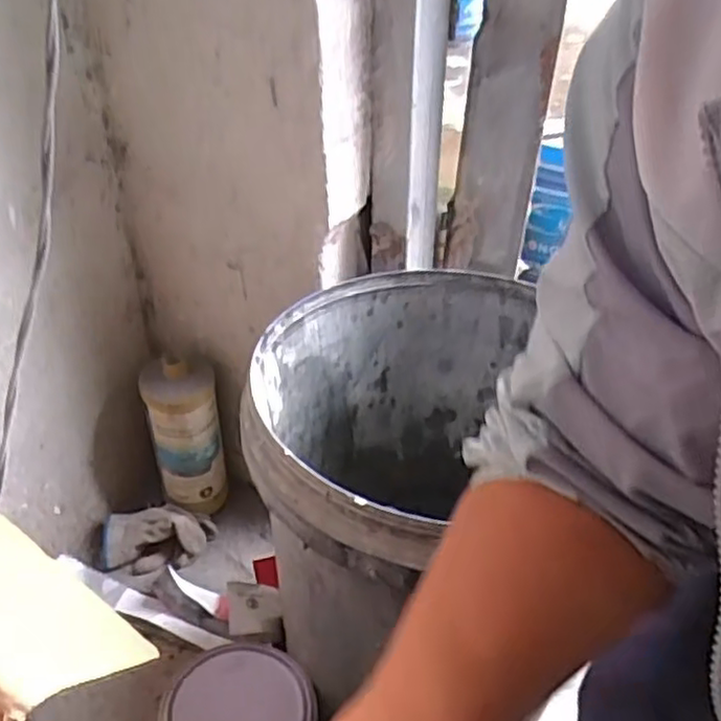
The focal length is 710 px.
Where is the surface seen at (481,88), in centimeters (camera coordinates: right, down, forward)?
(11.2, -25.6, 70.0)

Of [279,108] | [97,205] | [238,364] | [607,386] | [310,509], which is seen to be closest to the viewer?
[607,386]

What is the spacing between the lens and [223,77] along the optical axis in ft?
1.98

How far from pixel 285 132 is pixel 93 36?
196mm

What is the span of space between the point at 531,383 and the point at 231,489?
0.65 m

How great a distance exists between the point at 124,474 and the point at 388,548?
20.42 inches

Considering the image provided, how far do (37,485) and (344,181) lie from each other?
44.7 centimetres

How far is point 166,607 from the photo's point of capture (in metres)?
0.77

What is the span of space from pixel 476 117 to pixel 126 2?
0.33 meters

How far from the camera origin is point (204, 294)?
0.76 meters

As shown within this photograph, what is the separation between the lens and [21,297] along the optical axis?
653 millimetres

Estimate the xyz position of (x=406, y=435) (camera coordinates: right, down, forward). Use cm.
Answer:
(4.7, 8.1, 76.4)

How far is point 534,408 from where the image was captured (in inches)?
12.40

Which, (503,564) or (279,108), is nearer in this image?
(503,564)

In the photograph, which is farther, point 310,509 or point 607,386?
point 310,509

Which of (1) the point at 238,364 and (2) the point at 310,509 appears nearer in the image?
(2) the point at 310,509

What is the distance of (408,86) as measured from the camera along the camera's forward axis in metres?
0.66

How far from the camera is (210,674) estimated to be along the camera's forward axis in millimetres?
623

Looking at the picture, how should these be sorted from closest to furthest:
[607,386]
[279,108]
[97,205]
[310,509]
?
[607,386]
[310,509]
[279,108]
[97,205]

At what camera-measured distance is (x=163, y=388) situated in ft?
2.44

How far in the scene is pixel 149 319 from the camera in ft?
2.69

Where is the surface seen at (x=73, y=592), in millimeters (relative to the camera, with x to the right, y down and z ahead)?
(-193, 156, 458)

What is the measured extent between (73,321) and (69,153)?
0.531 feet
